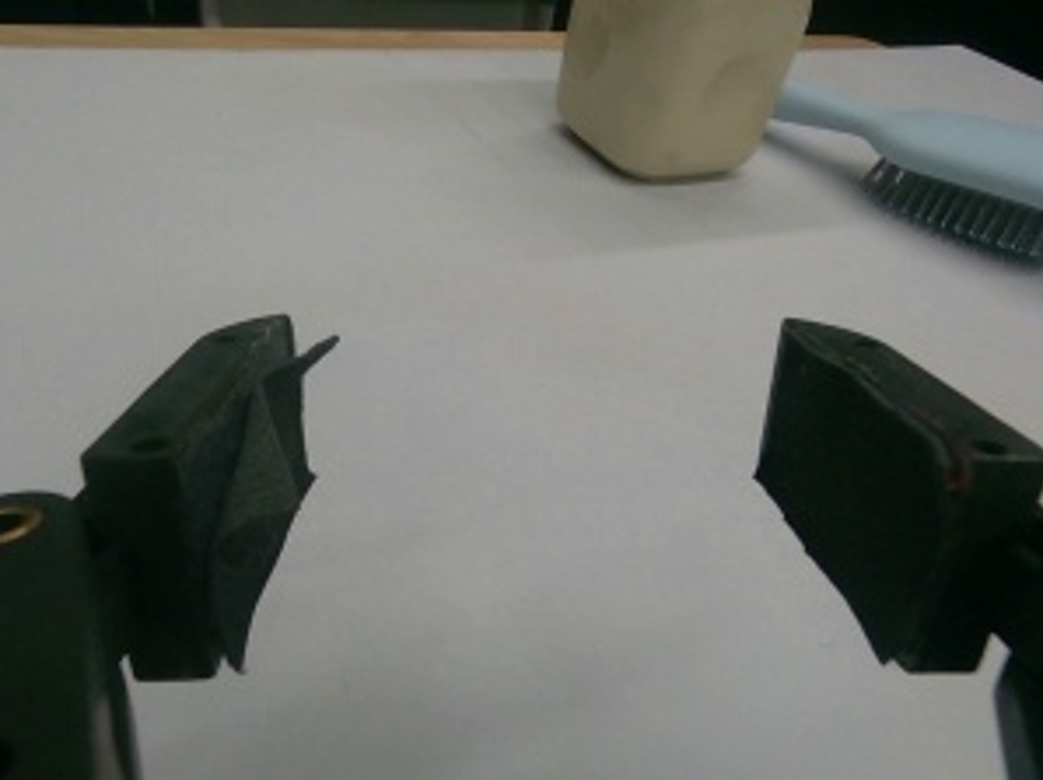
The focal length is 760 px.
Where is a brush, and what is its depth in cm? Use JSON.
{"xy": [1013, 187], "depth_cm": 32.2}
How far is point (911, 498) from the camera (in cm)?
8.1
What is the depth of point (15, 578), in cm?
6.6
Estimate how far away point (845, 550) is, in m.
0.09
